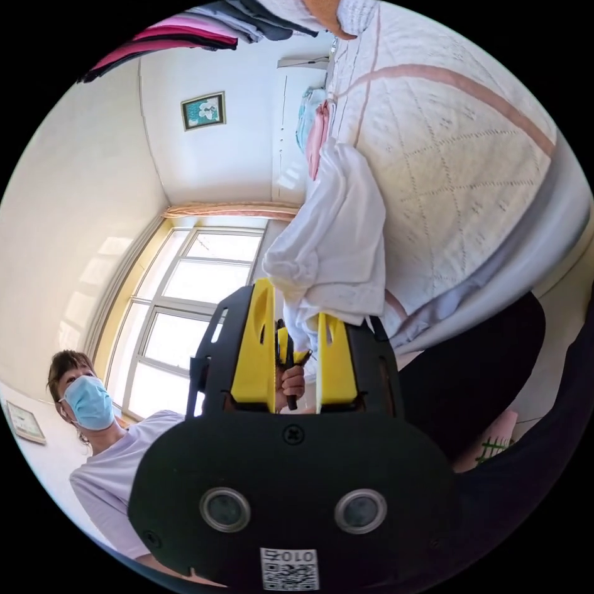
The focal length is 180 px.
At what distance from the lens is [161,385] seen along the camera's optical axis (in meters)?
1.436

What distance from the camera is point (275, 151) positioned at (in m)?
1.736

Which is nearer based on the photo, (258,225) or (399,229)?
(399,229)

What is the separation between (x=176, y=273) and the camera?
2114 mm

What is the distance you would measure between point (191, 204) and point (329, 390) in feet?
10.547

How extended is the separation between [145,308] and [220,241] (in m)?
1.437

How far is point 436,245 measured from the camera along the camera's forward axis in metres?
0.099

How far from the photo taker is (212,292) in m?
2.010

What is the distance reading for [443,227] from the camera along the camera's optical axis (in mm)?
88

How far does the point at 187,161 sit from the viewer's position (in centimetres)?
174.2

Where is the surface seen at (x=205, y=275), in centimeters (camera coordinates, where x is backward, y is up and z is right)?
(-212.7, 28.9, -120.6)

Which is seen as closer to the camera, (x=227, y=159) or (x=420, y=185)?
(x=420, y=185)

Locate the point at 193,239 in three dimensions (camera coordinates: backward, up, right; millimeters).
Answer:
(-2413, 907, -1613)

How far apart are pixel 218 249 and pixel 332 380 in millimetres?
2661

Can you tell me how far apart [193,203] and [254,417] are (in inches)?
125.47

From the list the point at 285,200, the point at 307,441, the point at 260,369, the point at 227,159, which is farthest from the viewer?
the point at 285,200

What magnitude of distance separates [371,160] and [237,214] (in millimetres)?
2525

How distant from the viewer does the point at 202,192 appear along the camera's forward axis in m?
2.170

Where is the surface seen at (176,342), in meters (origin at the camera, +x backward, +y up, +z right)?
(-1.710, -0.507, -1.386)

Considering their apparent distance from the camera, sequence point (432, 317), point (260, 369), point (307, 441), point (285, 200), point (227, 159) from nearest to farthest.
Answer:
point (307, 441) → point (260, 369) → point (432, 317) → point (227, 159) → point (285, 200)

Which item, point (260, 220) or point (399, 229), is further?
point (260, 220)

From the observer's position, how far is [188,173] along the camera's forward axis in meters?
1.888
